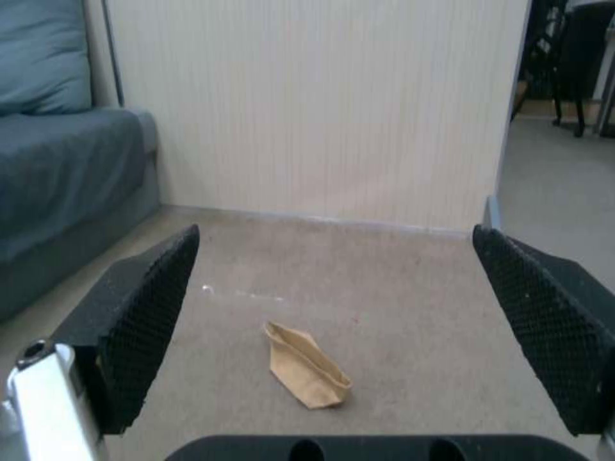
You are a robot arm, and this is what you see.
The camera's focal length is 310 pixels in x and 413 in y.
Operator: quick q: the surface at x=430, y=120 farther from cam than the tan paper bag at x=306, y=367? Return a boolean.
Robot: true
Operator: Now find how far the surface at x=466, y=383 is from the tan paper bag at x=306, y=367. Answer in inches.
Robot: 11.7 inches
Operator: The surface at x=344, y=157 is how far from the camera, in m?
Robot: 1.069 meters
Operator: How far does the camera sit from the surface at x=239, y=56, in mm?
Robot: 1027 millimeters
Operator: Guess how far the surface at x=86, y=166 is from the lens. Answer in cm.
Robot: 84.6 centimeters
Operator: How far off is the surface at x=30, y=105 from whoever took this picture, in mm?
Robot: 950 millimeters
